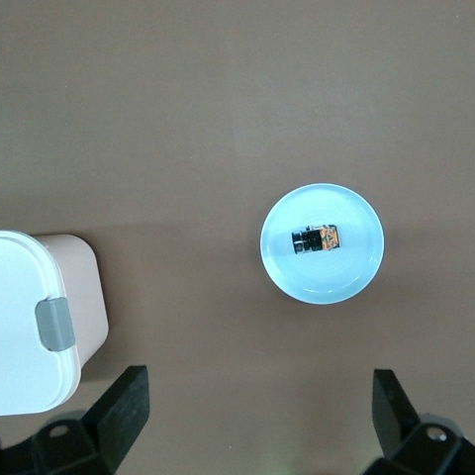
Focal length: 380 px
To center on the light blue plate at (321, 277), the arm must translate right.
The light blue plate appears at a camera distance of 599 millimeters.
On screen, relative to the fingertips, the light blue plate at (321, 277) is higher.
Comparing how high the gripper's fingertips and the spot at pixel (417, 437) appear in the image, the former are higher.
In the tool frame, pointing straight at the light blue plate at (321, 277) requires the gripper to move down.
